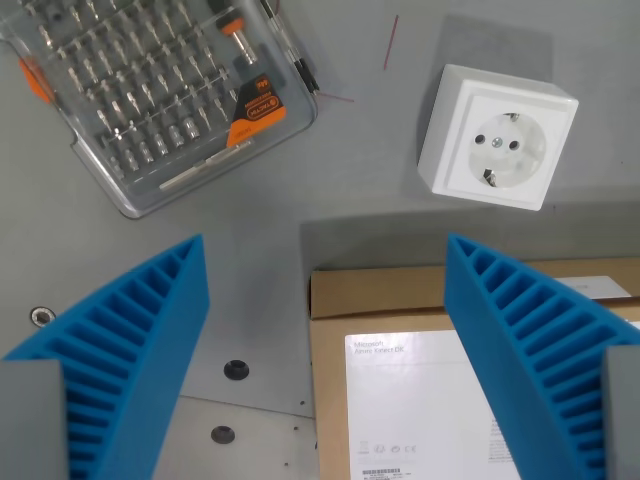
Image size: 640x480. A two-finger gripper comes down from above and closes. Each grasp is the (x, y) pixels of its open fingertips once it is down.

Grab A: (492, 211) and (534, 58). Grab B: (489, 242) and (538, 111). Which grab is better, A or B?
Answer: A

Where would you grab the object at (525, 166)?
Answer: [[467, 201], [517, 61]]

